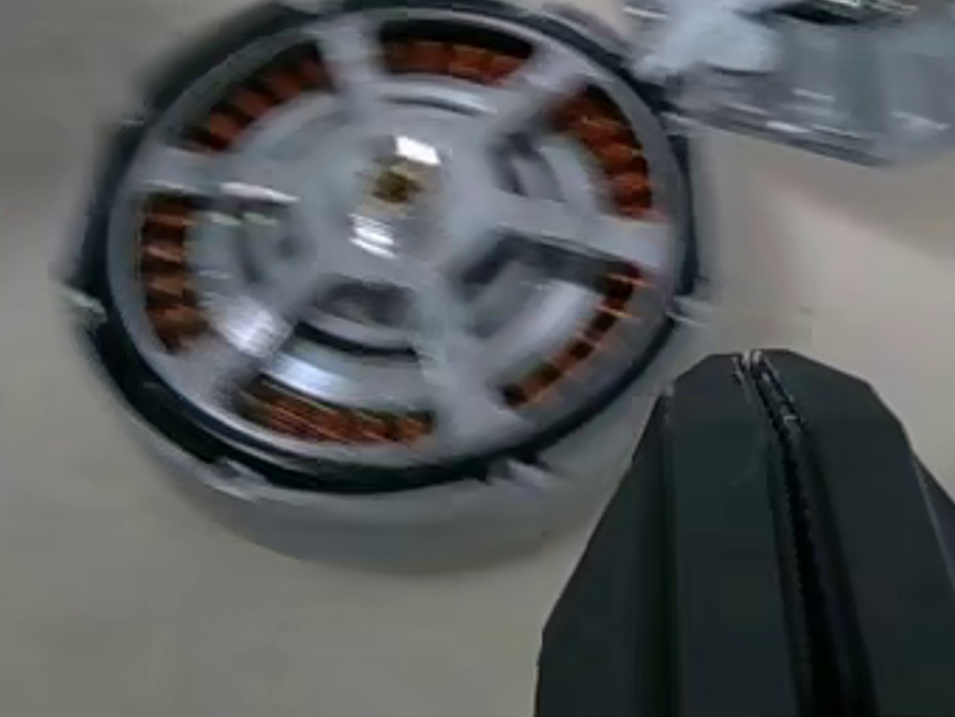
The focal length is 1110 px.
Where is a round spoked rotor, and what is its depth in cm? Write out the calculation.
Position in the image: (391, 246)
Endpoints: (80, 267), (689, 204)
Apparent size = √((689 - 80)² + (267 - 204)²) = 612 px
Real size ≈ 8.7 cm
Depth = focal length × real size / apparent size = 1110 × 8.7 / 612 = 15.8 cm
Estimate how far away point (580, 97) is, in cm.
17.0
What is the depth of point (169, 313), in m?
0.155
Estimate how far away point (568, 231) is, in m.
0.158
